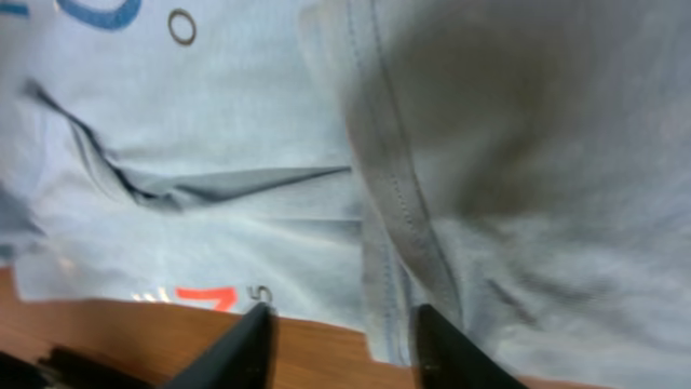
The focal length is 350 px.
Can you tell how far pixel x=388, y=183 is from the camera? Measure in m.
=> 0.123 metres
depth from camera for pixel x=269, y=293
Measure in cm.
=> 20.0 centimetres
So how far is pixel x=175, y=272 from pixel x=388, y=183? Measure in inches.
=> 6.8 inches
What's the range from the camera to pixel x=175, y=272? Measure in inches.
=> 9.0 inches
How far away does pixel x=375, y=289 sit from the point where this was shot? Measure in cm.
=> 13.6 centimetres
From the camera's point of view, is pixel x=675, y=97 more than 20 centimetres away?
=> No
